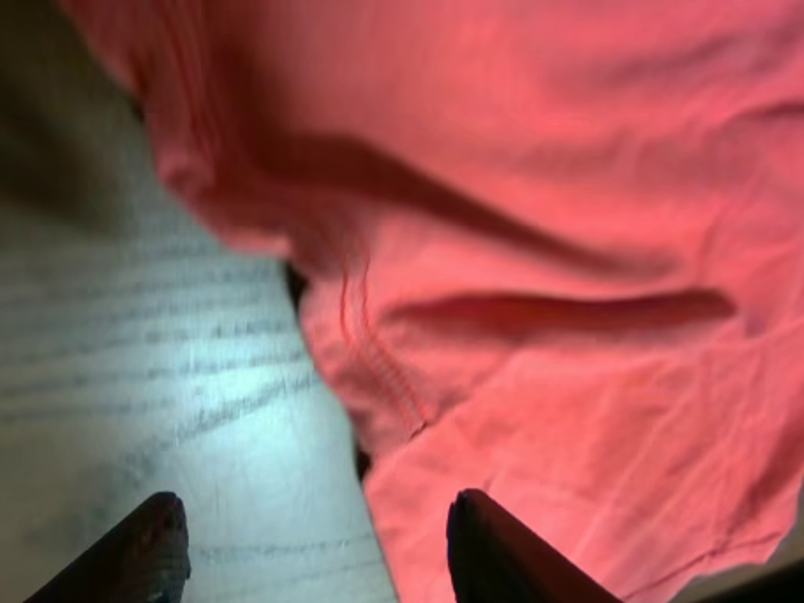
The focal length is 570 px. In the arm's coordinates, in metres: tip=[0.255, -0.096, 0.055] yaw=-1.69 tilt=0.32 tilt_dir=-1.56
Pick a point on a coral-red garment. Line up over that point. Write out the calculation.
Coral-red garment: at (554, 182)
Where the gripper would land: (241, 354)
Gap right in the picture: about 0.086 m
Gap up in the picture: about 0.040 m
Picture right, in the arm's axes = (cos(yaw), sin(yaw)) = (cos(-1.69), sin(-1.69)) = (-0.119, -0.993)
Picture up, in the arm's axes = (-sin(yaw), cos(yaw)) = (0.993, -0.119)
Move = gap right * picture right + gap up * picture up = 0.086 * (-0.119, -0.993) + 0.040 * (0.993, -0.119) = (0.029, -0.090) m
New position = tip + move = (0.255, -0.096) + (0.029, -0.090) = (0.284, -0.186) m
Length of the move = sqrt(0.029^2 + (-0.090)^2) = 0.095 m
Already lined up (within 0.02 m)? 0.095 >= 0.02, so no
